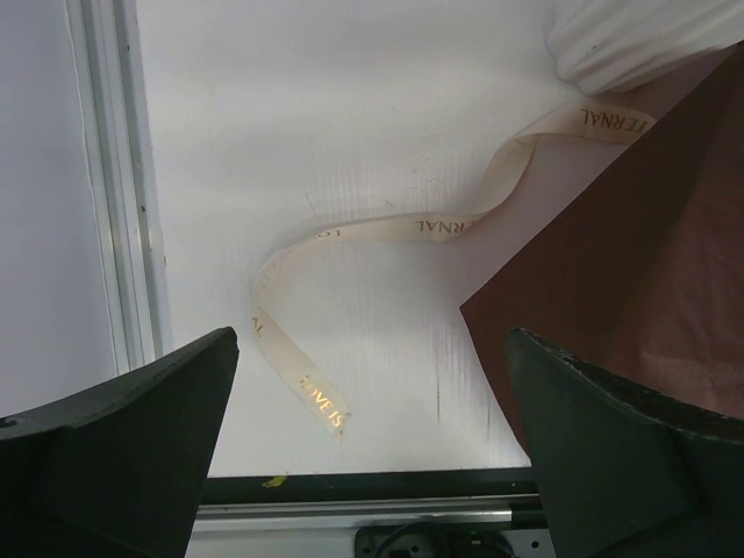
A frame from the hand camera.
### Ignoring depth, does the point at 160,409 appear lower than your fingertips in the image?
Yes

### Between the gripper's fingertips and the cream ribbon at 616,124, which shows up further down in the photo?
The gripper's fingertips

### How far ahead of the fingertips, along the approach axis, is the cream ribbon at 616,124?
8.3 in

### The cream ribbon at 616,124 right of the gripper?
Yes

